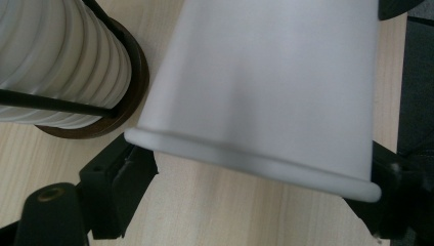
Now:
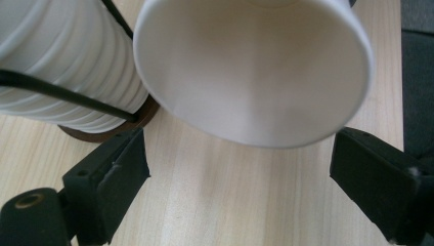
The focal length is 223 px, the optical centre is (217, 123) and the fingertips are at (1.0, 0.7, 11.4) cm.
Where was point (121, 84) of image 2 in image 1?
[103, 83]
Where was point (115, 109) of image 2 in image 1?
[94, 108]
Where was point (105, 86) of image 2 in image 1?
[88, 88]
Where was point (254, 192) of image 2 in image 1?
[240, 194]
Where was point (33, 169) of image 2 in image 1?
[3, 165]
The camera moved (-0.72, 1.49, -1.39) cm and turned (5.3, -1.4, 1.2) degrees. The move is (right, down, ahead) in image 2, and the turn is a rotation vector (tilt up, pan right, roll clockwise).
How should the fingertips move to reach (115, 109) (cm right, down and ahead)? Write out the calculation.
Same point in image 1: (94, 108)
Lens distortion: small
With the camera's turn undone = (94, 108) rotated by (-5.3, 1.4, -1.2) degrees = (101, 131)
Disparity in y = 131 - 109 = 22 px
Pixels from centre = 131 - 123 = 8 px
Depth = (focal length * move down - pixels from centre * move ahead) / disparity = (223 * 1.49 - 8 * (-1.39)) / 22 = (332.27 - (-11.12)) / 22 = 343.39 / 22 = 15.6 cm
Right of the camera = (x - centre x) * depth / focal length = (115 - 217) * 15.6 / 223 = -7.1 cm
Down from the camera = (y - centre y) * depth / focal length = (109 - 123) * 15.6 / 223 = -1.0 cm
Offset = (right, down, depth) - fingertips = (-7.1, -1.0, 15.6) - (1.0, 0.7, 11.4) = (-8.1, -1.7, 4.2) cm
Would the fingertips close on that exact spot? no
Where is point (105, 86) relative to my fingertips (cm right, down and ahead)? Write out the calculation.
Same point in image 1: (88, 88)
Lens distortion: too large to triangulate
Estimated depth: about 14.1 cm
Right of the camera = (x - centre x) * depth / focal length = (105 - 217) * 14.1 / 223 = -7.1 cm
Down from the camera = (y - centre y) * depth / focal length = (86 - 123) * 14.1 / 223 = -2.3 cm
Offset = (right, down, depth) - fingertips = (-7.1, -2.3, 14.1) - (1.0, 0.7, 11.4) = (-8.1, -3.0, 2.7) cm
Would the fingertips close on that exact spot? no
